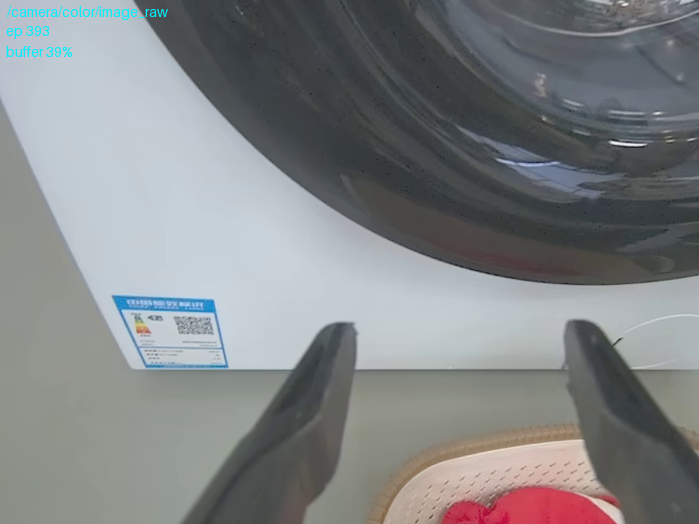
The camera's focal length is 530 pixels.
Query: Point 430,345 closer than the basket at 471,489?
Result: no
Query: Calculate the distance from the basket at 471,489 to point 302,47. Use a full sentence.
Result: In the real scene, the basket at 471,489 and point 302,47 are separated by 31 cm, point to point.
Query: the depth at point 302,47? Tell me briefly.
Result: The range from the camera to point 302,47 is 21 cm.
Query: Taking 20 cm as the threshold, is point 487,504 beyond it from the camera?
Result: yes
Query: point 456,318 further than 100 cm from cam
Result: no
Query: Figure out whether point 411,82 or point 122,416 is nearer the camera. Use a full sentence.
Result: Between point 122,416 and point 411,82, the one that comes first in depth is point 411,82.
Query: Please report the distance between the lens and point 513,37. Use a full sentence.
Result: As far as I can tell, point 513,37 is 23 cm from the camera.
